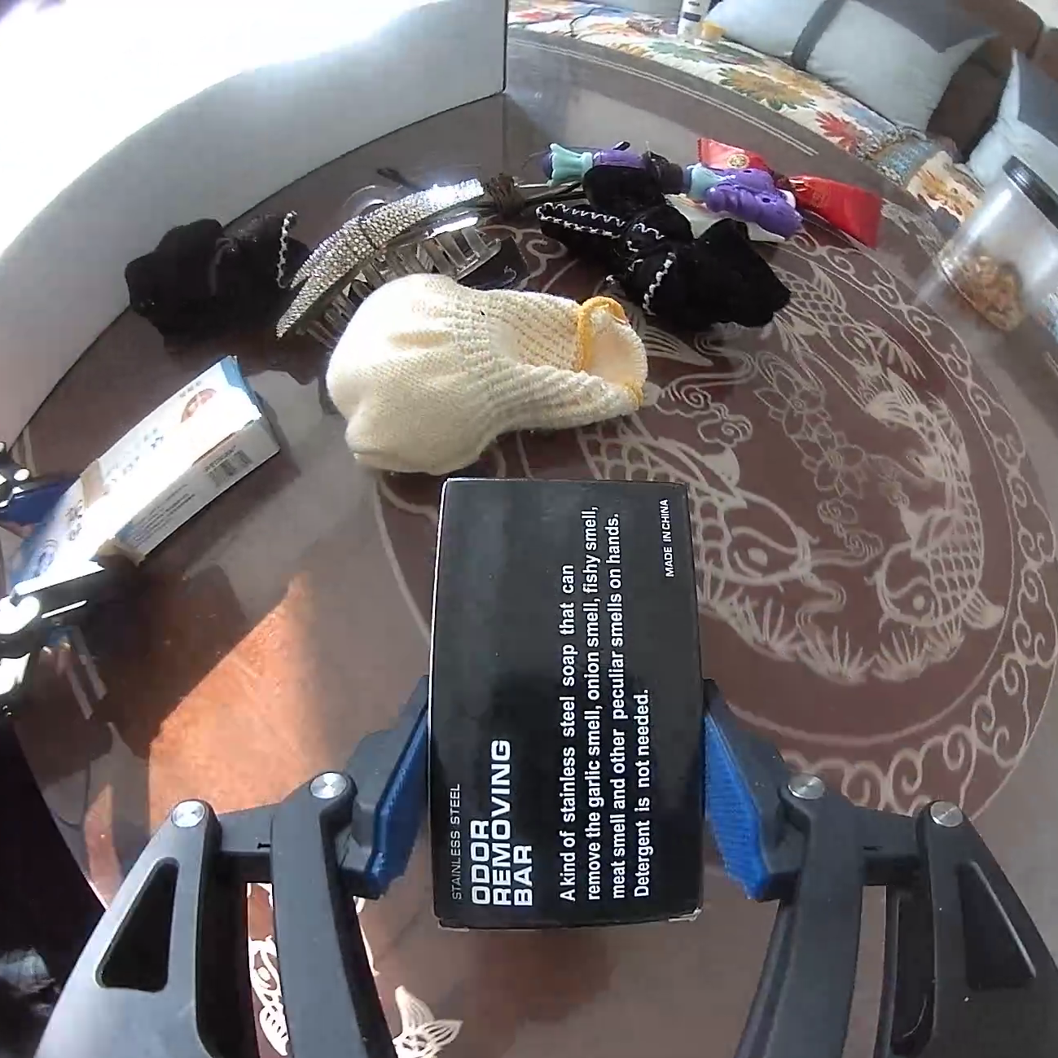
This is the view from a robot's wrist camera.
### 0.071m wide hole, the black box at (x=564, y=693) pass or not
yes

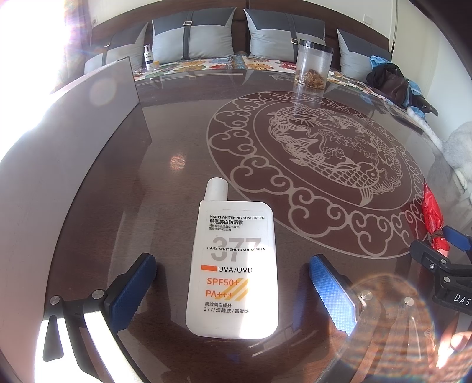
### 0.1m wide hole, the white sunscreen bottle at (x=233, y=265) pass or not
yes

